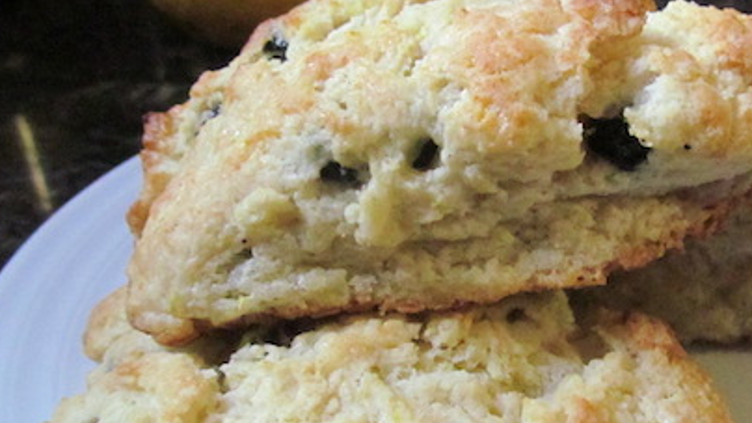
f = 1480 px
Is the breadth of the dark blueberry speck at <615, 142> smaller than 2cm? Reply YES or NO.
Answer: YES.
